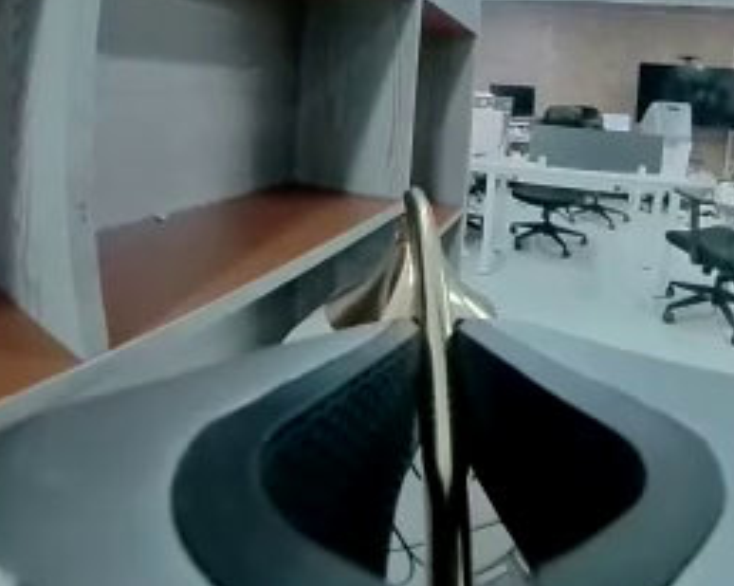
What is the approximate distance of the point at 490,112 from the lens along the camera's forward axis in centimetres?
244.0

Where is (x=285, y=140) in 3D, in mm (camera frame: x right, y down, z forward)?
(-89, -153, 433)

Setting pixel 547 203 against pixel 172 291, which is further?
pixel 547 203

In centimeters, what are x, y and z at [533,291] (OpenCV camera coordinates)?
(105.3, 3.4, 272.4)

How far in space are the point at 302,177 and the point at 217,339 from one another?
18.4cm

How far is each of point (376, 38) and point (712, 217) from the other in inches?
175.14

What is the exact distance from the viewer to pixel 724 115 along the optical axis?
3429mm

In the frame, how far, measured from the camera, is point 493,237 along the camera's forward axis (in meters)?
2.931

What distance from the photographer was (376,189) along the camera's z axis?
16.49 inches

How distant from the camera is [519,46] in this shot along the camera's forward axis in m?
4.090

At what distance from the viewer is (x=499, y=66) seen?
168.40 inches

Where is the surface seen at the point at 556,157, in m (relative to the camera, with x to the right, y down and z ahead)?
(1.157, -0.770, 2.383)

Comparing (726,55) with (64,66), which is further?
(726,55)

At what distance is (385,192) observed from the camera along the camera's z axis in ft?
1.363

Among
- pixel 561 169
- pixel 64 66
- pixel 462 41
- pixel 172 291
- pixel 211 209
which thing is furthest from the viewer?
pixel 561 169

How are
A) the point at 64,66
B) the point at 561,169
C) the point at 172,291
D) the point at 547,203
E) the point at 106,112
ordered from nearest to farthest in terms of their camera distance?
the point at 64,66
the point at 172,291
the point at 106,112
the point at 561,169
the point at 547,203

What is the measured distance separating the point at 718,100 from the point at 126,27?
5.332 metres

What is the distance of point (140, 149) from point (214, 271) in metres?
0.127

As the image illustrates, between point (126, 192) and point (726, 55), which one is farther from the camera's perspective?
point (726, 55)

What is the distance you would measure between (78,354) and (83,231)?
50 millimetres

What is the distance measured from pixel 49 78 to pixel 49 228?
0.056m

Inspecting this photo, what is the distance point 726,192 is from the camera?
10.538 ft

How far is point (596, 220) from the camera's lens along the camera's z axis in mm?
3734
